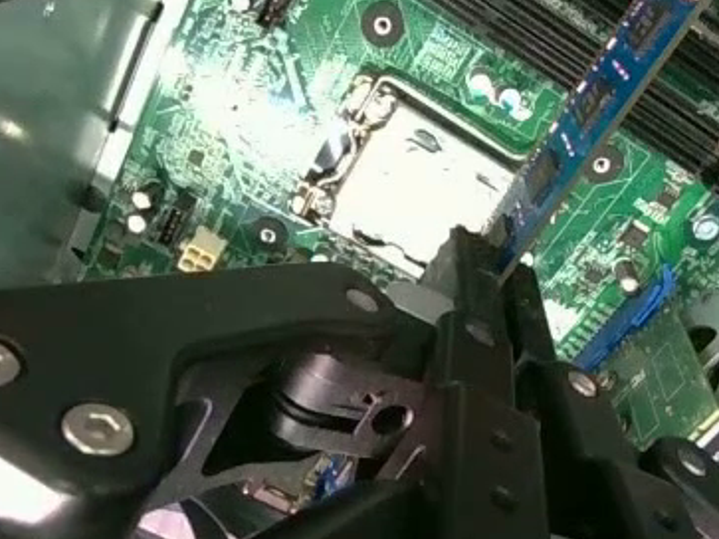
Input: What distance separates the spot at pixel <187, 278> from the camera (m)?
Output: 0.103 metres
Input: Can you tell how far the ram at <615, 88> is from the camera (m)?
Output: 0.149 metres
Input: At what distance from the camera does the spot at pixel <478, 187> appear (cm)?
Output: 23.6 centimetres
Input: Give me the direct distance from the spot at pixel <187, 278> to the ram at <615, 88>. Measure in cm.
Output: 9.2 centimetres
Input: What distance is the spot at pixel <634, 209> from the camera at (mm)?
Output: 237 millimetres
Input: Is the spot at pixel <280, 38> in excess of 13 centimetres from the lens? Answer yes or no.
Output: Yes
